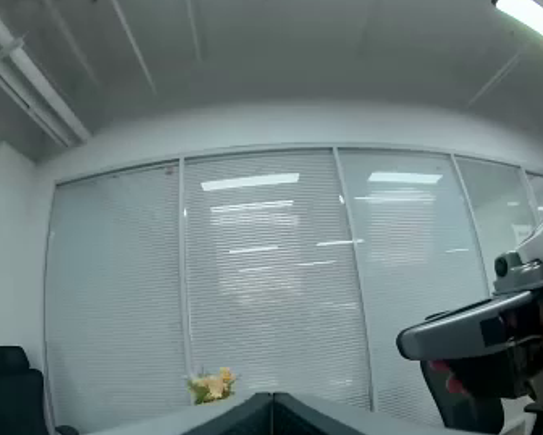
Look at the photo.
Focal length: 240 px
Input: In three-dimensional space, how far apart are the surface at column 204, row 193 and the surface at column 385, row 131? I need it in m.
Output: 1.48 metres
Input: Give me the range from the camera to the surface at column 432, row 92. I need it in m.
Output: 2.16 metres
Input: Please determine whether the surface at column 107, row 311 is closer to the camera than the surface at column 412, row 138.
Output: yes
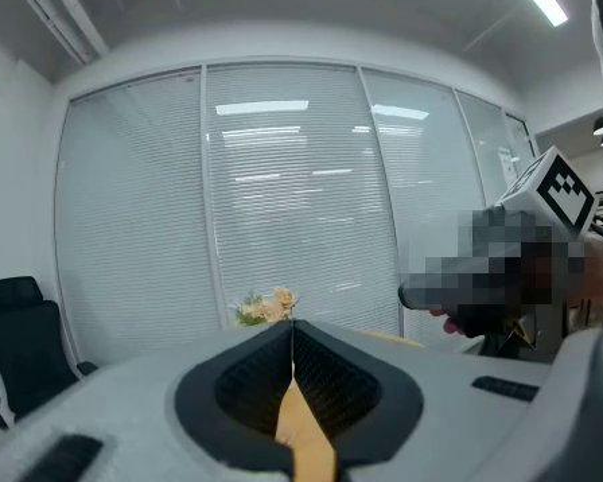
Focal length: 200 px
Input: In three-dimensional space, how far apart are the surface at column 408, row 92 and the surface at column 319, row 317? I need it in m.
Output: 1.77 metres
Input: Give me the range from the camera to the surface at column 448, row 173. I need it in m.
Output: 1.35 metres
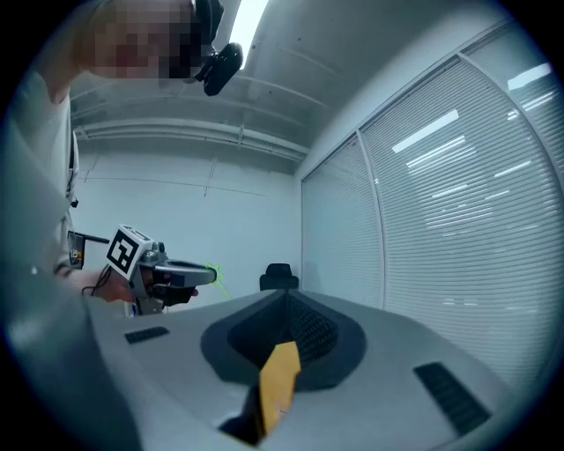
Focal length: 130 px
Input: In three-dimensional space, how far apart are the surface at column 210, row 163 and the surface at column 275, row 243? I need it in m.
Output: 1.57 metres
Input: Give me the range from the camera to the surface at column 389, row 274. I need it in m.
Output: 0.69 metres
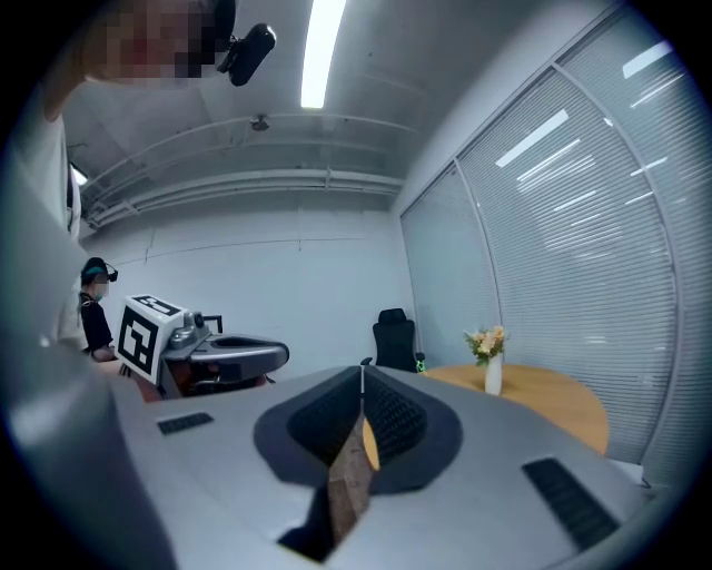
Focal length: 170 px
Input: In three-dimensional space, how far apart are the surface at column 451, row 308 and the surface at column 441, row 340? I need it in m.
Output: 0.37 metres
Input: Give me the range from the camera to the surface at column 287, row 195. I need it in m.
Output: 2.16 metres
